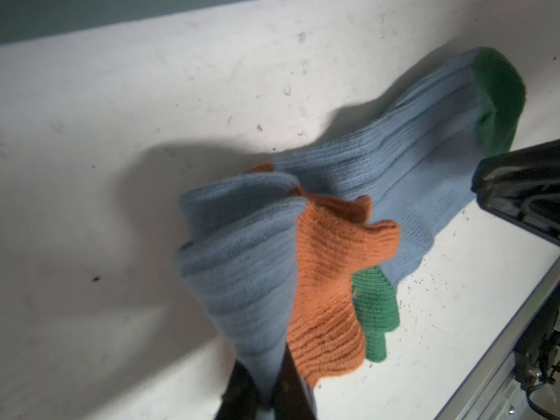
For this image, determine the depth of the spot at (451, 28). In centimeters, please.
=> 14.1
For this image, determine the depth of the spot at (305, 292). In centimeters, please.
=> 9.6
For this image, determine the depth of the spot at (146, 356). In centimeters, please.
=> 8.7
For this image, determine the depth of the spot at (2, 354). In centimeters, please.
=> 6.5
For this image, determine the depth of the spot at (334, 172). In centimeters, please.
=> 10.6
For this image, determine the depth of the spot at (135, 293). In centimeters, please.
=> 8.1
